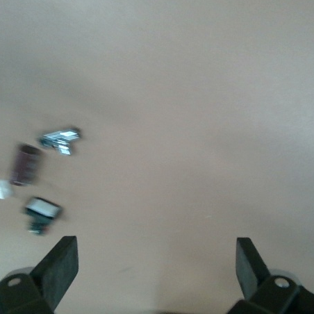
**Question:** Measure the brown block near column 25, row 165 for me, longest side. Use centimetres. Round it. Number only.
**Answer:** 7

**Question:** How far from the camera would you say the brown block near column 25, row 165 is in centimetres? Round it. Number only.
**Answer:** 41

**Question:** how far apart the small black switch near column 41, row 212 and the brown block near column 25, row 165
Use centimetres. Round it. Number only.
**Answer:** 8

